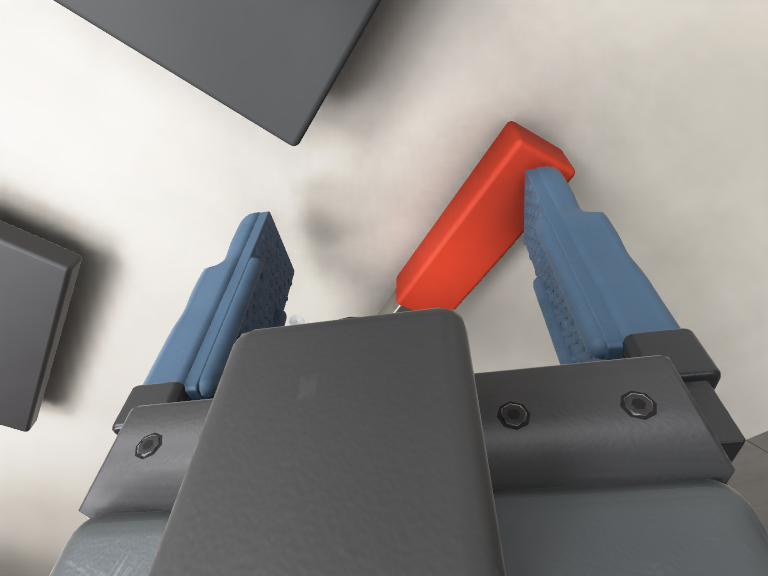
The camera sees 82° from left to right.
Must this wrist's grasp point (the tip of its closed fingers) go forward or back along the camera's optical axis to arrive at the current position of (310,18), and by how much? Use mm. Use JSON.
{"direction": "back", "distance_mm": 52}

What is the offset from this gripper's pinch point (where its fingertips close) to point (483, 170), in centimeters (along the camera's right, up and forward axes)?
(2.9, 1.8, -0.6)

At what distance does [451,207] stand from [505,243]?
2.4 cm

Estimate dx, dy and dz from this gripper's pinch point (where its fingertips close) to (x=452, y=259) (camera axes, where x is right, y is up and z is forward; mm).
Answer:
(20, -12, 9)

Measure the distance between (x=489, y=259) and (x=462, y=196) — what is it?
26 mm

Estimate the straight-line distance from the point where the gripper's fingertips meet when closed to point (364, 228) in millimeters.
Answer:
26

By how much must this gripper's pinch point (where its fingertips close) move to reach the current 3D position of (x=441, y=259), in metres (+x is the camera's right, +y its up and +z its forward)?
(0.016, -0.012, 0.010)

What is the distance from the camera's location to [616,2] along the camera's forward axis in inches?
4.98

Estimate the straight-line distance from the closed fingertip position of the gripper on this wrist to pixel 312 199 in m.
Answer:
0.038

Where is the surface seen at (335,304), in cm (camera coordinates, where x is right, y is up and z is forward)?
(-2.3, -0.8, 20.8)

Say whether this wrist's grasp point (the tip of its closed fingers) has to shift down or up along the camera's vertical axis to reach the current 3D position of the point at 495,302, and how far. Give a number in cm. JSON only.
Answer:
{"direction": "down", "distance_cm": 2.9}

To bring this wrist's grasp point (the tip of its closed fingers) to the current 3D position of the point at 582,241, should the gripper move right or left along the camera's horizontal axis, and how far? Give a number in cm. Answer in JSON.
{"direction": "right", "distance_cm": 4.3}

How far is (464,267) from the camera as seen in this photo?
16.8cm

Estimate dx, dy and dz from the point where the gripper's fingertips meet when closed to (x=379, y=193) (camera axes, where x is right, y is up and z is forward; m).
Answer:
(-0.007, 0.014, 0.012)

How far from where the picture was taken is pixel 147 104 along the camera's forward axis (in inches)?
5.86

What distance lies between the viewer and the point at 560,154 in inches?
5.80

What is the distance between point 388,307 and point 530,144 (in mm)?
91

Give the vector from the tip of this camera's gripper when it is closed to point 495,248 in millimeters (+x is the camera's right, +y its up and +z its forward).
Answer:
(36, -8, 6)

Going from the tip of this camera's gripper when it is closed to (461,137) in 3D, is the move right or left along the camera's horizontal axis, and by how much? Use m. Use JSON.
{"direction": "right", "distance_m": 0.022}

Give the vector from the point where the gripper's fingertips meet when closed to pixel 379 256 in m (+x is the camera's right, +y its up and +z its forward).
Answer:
(-0.007, -0.009, 0.032)
